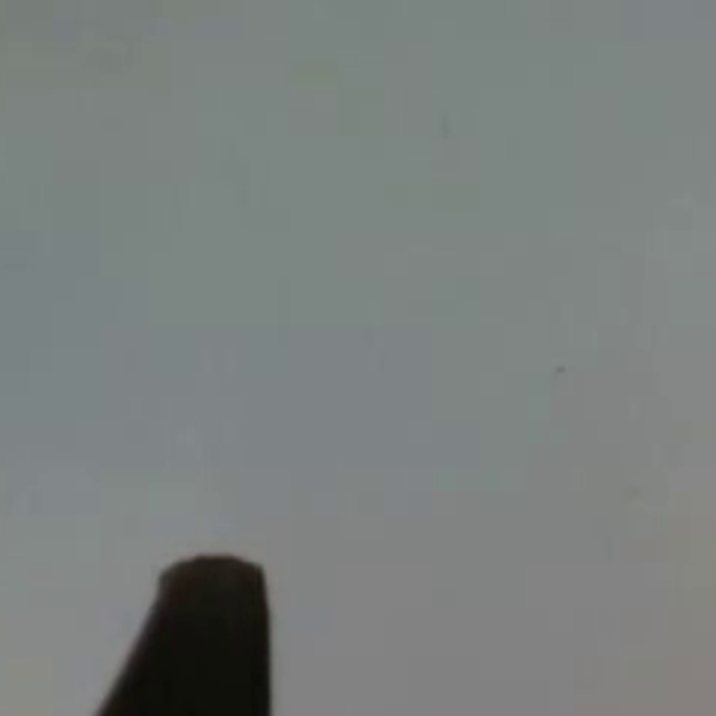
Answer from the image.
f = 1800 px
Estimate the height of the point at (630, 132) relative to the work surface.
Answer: It's 0.0 cm up.
